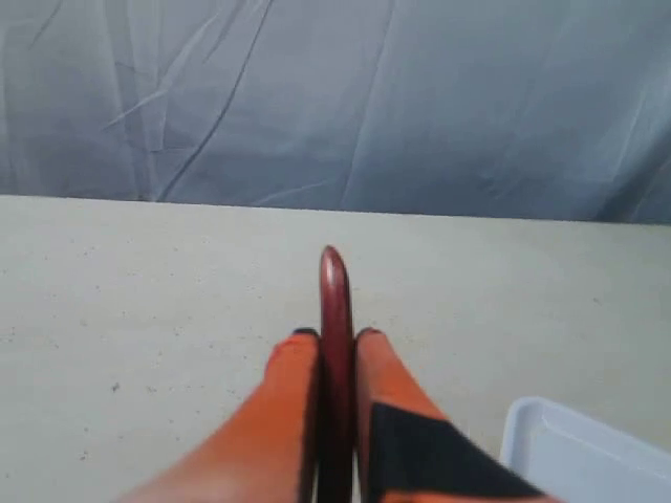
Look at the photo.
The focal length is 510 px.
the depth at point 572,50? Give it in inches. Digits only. 27.7
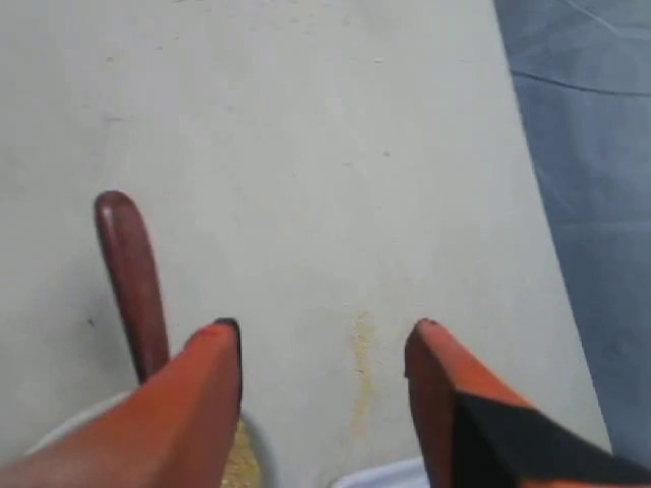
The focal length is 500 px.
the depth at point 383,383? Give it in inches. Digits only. 13.8
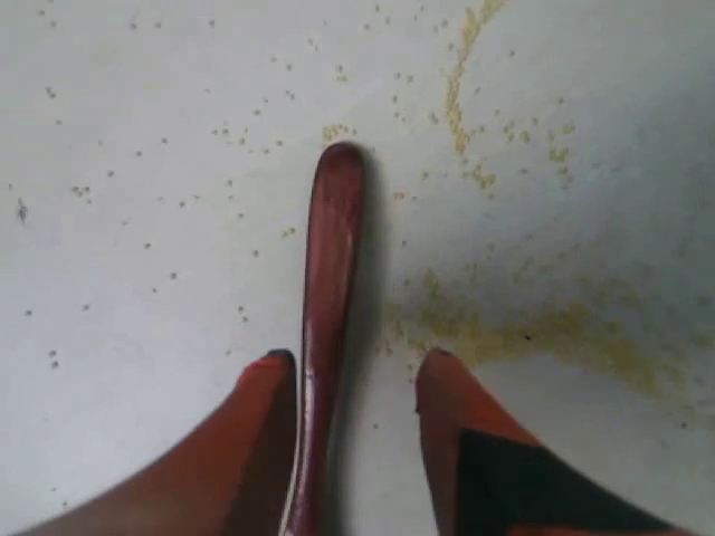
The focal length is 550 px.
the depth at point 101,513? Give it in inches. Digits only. 2.4
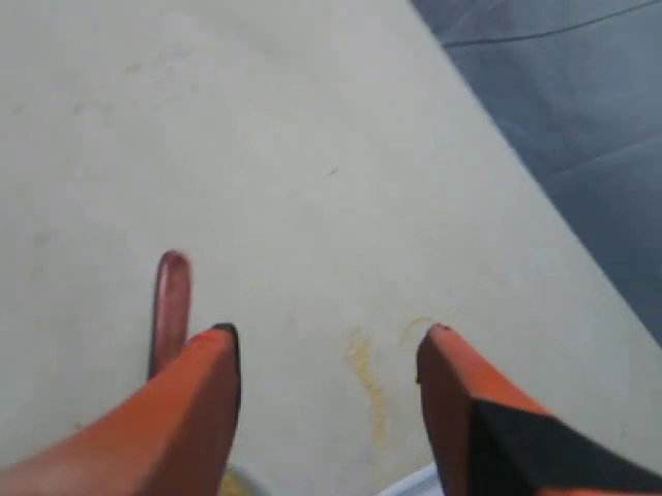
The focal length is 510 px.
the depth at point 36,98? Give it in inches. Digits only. 10.1
